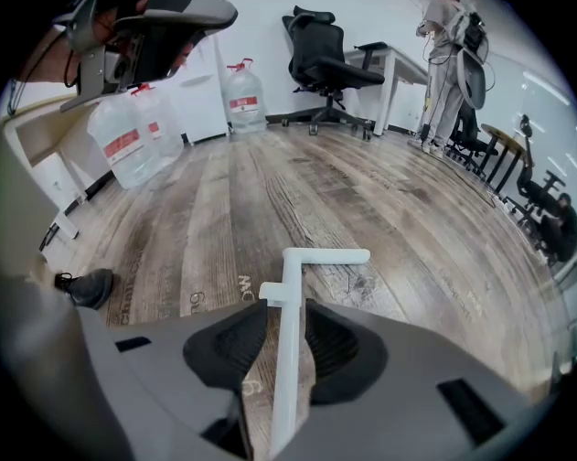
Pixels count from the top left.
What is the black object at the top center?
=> It is a black office chair on wheels.
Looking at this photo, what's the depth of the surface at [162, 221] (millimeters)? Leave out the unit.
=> 266
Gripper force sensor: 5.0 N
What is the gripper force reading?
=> 5.0 N
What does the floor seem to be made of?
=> The floor seems to be made of wood or wood-look planks.
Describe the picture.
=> A gripper holds a white, angled rod-like object above a wood-look floor in a room with office chairs, large clear jugs and a person standing in the background.
